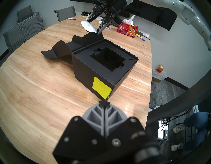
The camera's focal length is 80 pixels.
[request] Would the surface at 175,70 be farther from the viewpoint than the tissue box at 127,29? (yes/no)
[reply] yes
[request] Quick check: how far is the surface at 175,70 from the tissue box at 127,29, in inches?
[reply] 56.4 in
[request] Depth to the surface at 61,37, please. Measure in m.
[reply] 0.641 m
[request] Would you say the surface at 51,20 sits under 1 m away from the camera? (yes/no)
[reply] no
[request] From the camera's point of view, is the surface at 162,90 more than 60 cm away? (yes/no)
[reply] yes
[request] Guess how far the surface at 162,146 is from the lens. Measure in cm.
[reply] 93.4 cm
